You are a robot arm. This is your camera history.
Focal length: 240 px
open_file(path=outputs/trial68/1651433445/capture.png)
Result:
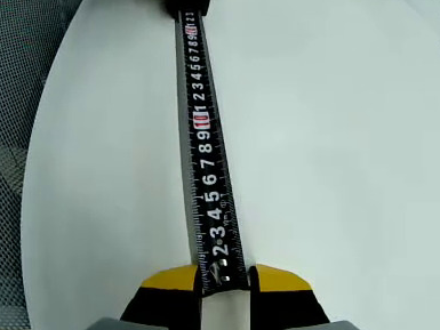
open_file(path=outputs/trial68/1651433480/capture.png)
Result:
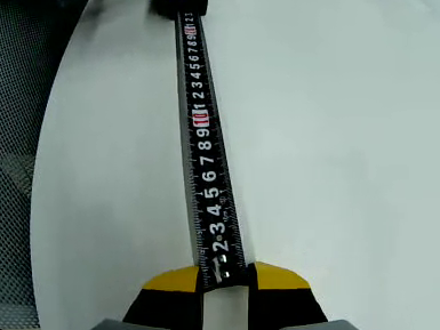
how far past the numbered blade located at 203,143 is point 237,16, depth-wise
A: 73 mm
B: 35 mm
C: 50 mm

A: 73 mm

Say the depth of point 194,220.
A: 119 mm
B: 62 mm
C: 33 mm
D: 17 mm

A: 119 mm

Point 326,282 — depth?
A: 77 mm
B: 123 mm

B: 123 mm

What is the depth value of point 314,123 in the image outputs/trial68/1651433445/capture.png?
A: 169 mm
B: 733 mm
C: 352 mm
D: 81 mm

A: 169 mm

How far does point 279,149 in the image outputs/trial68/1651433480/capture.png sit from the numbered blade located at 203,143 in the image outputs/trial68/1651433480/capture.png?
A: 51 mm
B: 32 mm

A: 51 mm

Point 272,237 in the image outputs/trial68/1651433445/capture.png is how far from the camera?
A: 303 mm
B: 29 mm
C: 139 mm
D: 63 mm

C: 139 mm

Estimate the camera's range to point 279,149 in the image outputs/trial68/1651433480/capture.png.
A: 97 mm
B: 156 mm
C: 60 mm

B: 156 mm

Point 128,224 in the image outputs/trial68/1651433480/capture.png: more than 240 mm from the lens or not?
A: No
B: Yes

A: No

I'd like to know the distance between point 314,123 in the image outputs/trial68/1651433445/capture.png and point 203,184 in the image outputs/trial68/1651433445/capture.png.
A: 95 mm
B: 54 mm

A: 95 mm

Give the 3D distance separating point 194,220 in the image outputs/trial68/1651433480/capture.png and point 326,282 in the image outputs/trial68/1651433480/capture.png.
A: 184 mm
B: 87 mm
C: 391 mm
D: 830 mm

B: 87 mm

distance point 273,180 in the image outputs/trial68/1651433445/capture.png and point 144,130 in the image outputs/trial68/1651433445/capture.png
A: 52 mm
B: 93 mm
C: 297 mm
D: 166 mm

B: 93 mm

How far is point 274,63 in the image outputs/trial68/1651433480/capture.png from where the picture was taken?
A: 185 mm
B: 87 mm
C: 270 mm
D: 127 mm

A: 185 mm

